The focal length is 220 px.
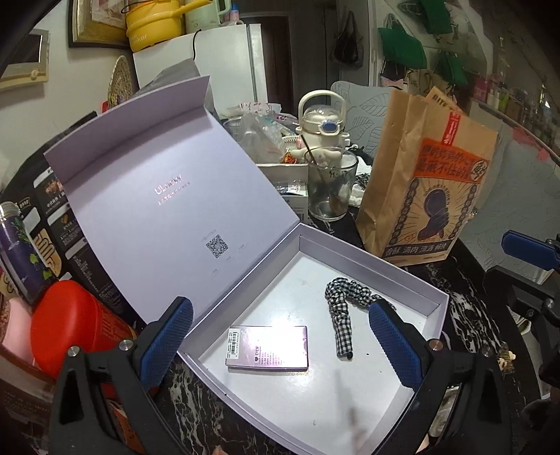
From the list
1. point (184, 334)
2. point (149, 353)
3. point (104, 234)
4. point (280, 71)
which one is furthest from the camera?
point (280, 71)

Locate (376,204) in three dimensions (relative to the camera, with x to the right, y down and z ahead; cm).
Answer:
(13.0, -4.3, 26.4)

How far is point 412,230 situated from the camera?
23.9 centimetres

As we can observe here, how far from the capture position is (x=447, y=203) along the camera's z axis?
8.29 inches

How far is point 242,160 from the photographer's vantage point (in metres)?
0.265

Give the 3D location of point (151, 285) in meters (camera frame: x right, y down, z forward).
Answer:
(-0.124, 0.047, 0.179)

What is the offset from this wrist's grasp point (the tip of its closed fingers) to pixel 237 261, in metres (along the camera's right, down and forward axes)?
(-0.045, -0.009, 0.100)

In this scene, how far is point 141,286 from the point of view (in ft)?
0.570

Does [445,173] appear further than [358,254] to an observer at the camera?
No

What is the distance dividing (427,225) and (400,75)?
182.3 cm

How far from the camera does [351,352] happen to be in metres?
0.207

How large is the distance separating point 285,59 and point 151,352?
155.51 inches

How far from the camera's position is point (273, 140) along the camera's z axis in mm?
357

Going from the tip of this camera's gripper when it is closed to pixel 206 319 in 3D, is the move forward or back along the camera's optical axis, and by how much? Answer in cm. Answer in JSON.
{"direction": "forward", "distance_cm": 7.1}

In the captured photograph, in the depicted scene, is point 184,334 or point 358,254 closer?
point 184,334

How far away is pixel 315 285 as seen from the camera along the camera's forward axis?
280 millimetres

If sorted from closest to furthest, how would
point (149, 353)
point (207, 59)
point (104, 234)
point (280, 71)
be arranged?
point (149, 353) → point (104, 234) → point (207, 59) → point (280, 71)

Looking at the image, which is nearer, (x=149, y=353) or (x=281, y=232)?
(x=149, y=353)

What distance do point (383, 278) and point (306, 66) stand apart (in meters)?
3.458

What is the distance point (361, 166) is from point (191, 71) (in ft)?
1.495

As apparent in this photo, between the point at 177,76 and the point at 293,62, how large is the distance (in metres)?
3.496

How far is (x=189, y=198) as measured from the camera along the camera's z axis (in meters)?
0.219

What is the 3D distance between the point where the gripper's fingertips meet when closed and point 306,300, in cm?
14.7

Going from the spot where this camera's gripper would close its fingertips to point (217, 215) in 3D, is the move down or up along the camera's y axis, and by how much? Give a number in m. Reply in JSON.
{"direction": "up", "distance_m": 0.058}

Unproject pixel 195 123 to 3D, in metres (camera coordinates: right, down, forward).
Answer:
(-0.113, -0.153, 0.245)

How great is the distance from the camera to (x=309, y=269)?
299 millimetres

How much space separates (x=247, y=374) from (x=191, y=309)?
0.150 meters
